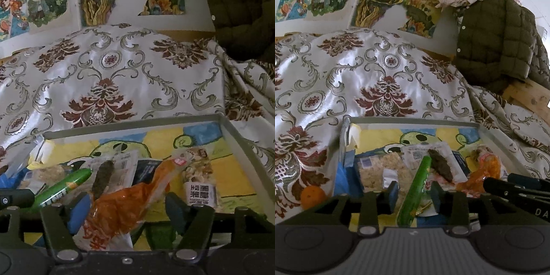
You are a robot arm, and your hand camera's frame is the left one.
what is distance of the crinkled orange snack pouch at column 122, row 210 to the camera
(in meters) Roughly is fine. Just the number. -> 0.17
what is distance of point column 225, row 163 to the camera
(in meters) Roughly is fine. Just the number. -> 0.27
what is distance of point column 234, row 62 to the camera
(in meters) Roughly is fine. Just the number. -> 0.54
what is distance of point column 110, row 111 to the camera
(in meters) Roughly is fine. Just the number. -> 0.46
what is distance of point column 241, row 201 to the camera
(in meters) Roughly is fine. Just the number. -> 0.20
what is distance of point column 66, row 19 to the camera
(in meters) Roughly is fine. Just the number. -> 0.89
